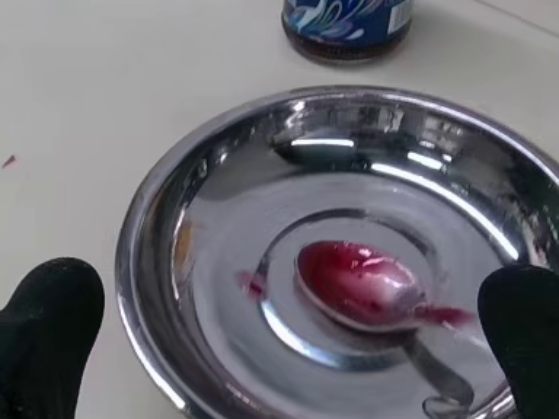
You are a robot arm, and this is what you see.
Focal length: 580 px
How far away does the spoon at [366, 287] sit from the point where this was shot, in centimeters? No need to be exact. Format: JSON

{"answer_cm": 19}

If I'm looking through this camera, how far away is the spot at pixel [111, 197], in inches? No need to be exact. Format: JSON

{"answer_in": 9}

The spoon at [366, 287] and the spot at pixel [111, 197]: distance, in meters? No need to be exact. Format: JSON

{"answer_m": 0.10}

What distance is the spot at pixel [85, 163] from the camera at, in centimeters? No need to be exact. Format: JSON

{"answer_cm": 23}

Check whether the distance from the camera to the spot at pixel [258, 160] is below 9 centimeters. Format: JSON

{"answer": false}

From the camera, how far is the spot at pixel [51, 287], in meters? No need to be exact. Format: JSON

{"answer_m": 0.08}

